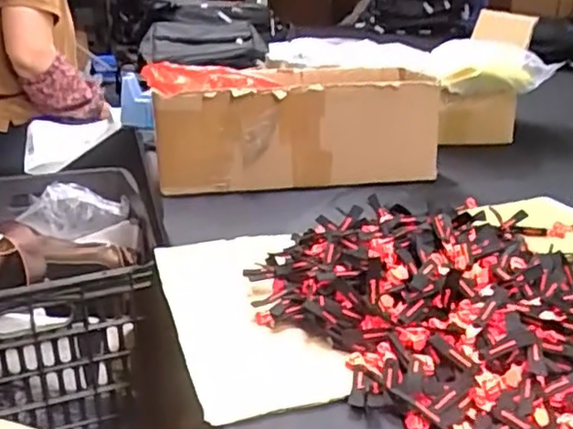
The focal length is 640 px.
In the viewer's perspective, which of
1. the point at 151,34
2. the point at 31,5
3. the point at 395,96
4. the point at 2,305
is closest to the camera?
the point at 2,305

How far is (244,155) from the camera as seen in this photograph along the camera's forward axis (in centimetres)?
90.4

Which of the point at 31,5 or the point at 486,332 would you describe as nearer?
the point at 486,332

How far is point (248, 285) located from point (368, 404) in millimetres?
216

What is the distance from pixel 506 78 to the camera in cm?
107.7

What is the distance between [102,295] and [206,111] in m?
0.277

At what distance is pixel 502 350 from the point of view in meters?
0.510

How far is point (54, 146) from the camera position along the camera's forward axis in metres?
1.417

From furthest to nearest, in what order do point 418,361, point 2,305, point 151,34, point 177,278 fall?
point 151,34, point 2,305, point 177,278, point 418,361

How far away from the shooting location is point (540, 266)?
0.585m

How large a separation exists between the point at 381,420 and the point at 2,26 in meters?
1.220

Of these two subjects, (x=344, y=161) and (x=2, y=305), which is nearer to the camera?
(x=2, y=305)

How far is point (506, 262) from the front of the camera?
60.8 centimetres

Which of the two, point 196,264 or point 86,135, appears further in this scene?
point 86,135

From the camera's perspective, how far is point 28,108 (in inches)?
54.90

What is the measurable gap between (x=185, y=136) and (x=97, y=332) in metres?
0.294

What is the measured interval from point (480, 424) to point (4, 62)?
4.114 feet

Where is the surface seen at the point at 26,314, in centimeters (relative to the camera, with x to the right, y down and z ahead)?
(-31.4, 12.1, 76.1)

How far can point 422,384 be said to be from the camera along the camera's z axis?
1.601 ft

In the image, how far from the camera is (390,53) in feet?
3.850

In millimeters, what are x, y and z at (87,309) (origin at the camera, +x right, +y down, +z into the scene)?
(-253, 121, 802)

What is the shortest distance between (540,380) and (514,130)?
31.07 inches

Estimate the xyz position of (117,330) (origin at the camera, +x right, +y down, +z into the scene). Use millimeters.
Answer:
(-220, 152, 825)
